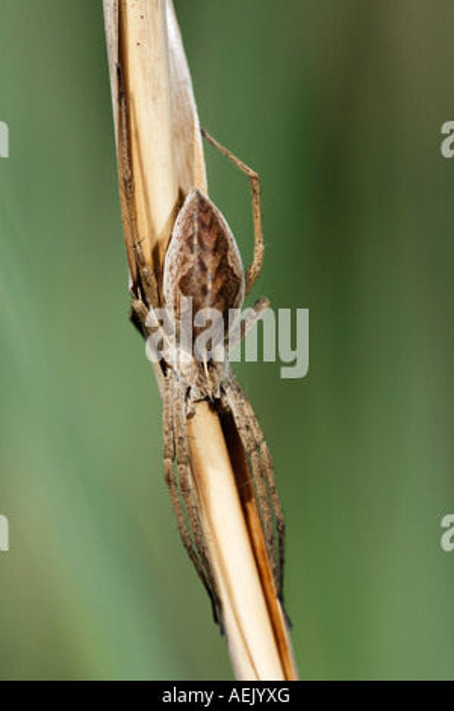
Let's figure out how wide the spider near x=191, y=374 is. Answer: ~0.8 centimetres
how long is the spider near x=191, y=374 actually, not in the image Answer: ~4.3 centimetres
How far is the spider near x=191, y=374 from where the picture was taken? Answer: ~9.0 centimetres
